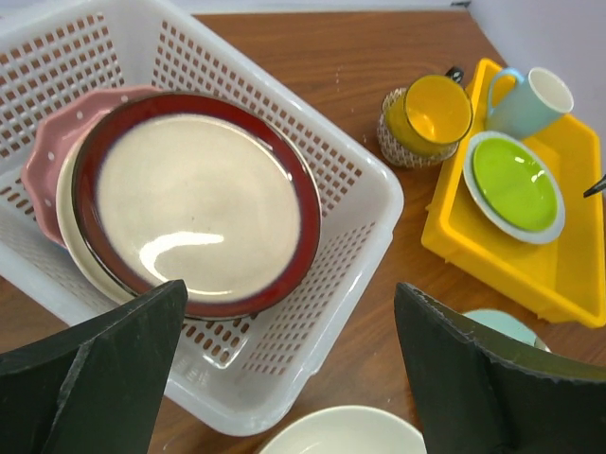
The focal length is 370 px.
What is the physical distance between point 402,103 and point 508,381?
1.318 feet

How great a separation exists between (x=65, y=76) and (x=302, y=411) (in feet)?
1.246

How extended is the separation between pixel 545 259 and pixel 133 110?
56.1 cm

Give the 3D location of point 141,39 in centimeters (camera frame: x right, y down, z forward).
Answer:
(-17.0, -19.4, 37.1)

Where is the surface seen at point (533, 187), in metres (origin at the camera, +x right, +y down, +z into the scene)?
(0.331, -0.063, 0.540)

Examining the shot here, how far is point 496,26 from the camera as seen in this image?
0.801 m

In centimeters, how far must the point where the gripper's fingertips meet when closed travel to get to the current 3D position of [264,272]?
16.7

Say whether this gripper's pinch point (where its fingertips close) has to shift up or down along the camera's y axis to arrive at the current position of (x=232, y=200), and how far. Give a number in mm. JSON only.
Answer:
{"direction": "up", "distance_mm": 49}

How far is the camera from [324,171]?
0.380 m

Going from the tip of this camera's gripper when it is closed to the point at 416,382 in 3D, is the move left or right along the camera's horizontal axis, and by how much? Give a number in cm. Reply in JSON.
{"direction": "right", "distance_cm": 4.3}

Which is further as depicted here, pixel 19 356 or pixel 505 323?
pixel 505 323

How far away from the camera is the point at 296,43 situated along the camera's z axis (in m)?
0.548

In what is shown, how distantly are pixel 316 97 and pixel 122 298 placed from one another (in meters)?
0.370

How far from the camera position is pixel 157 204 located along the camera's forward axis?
28.7 centimetres

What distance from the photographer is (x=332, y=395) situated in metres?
0.355

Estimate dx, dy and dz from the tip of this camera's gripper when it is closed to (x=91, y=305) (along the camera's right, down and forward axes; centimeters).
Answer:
(-13.3, 2.5, 8.8)

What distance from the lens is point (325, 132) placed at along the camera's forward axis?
35.4 cm

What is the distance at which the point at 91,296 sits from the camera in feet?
0.857

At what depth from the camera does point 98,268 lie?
0.888ft

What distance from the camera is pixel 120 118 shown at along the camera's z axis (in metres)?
0.286

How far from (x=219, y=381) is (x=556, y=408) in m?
0.278

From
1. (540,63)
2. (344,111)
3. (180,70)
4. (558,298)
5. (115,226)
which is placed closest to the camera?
(115,226)

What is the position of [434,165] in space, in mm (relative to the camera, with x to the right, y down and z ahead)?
(183, -94, 539)

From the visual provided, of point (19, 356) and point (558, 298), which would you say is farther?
point (558, 298)

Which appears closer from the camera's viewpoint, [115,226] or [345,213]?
[115,226]

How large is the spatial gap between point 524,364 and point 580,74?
0.856 meters

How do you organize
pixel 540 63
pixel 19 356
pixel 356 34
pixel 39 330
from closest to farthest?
pixel 19 356 → pixel 39 330 → pixel 356 34 → pixel 540 63
